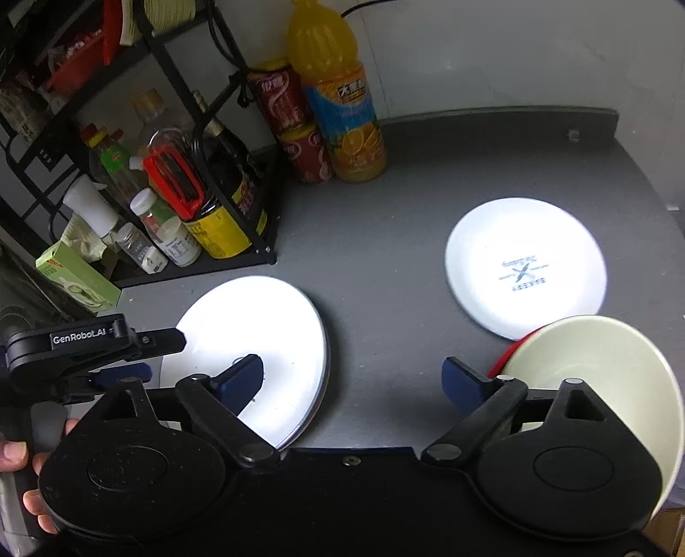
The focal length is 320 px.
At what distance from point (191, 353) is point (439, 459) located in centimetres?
34.0

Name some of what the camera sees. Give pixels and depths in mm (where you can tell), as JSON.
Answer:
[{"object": "smaller white plate", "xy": [525, 268], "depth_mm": 288}, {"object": "orange juice bottle", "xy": [338, 103], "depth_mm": 323}, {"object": "black wire rack", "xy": [240, 180]}, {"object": "cream bowl", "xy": [600, 377], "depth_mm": 168}]

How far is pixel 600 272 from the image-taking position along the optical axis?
236 millimetres

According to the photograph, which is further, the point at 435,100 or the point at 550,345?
the point at 435,100

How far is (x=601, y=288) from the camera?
0.747ft

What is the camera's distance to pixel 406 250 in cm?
34.9

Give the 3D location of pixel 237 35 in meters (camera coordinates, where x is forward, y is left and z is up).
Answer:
(0.308, 0.149, 0.328)

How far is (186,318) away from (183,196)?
140mm

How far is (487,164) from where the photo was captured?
1.279 feet

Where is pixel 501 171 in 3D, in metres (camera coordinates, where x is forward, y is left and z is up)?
(0.376, -0.205, 0.150)

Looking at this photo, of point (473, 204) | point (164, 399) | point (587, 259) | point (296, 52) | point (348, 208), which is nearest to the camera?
point (164, 399)

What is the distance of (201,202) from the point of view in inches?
12.84

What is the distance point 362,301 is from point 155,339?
0.682 ft

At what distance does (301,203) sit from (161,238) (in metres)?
0.208

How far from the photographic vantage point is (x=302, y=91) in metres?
0.354

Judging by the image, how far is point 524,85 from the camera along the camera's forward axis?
34.5 cm

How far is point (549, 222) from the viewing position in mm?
288

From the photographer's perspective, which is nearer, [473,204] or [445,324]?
[445,324]
